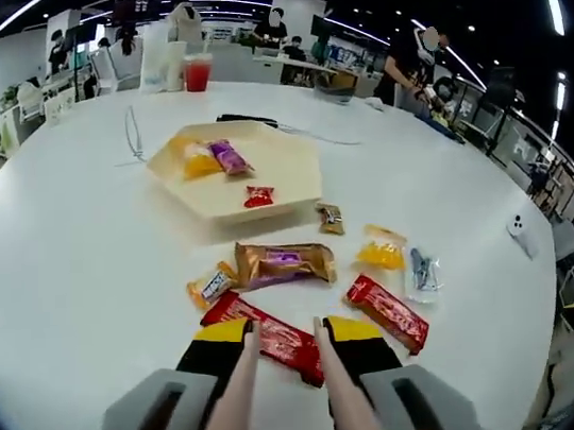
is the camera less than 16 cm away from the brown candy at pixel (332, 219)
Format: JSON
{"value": false}
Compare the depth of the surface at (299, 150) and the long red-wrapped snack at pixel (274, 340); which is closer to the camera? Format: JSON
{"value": "long red-wrapped snack at pixel (274, 340)"}
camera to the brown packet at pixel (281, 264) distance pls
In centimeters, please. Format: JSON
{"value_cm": 17}
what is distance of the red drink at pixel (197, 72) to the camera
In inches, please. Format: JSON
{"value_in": 21}
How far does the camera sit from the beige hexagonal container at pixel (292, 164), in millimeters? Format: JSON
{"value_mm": 296}
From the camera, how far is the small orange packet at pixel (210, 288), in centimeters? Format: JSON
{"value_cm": 15}
